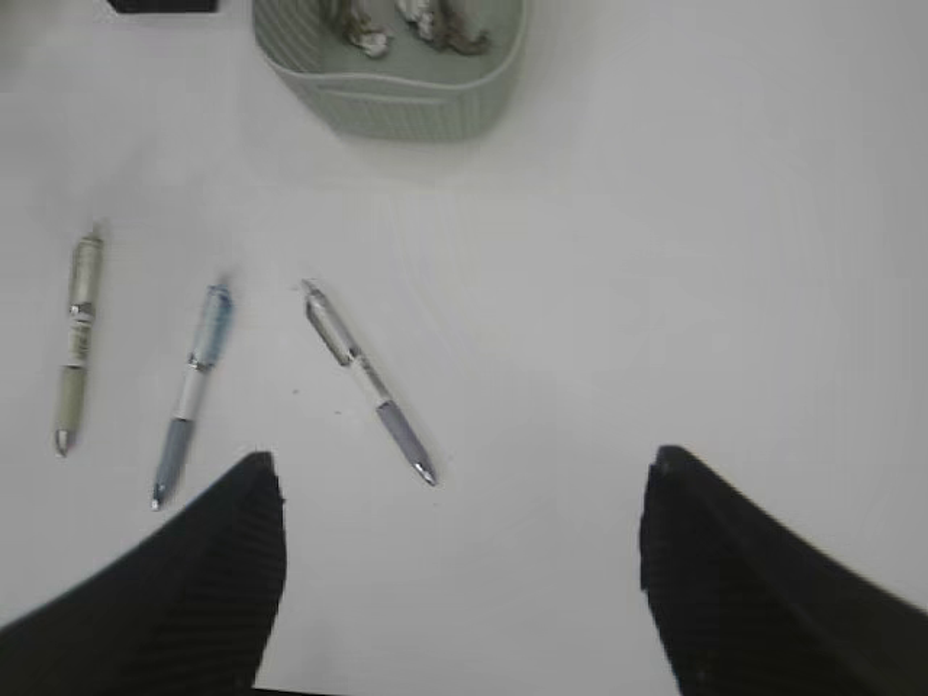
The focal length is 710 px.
How far left or right of the fingertips is the grey pen at (366, 380)? No need to be exact. Tell me briefly. Answer: Looks like 5 cm left.
hmm, the green pen at (77, 341)... left of my hand or right? Tell me briefly. Answer: Looks like left.
What forward advance puts the fingertips level with the grey pen at (366, 380)? No need to be exact. Tell me briefly. Answer: Roughly 28 cm.
how much do we shift the wrist sideways to center the fingers on the blue pen at (190, 392)
No need to be exact. Tell me briefly. Answer: From here, 16 cm left.
Would the hand remain short of the green pen at (77, 341) following a 70 cm forward move along its axis? (Y/N) Answer: N
The blue pen at (190, 392) — how far ahead of the fingertips along the approach axis? No need to be exact. Tell me briefly. Answer: About 28 cm, forward only.
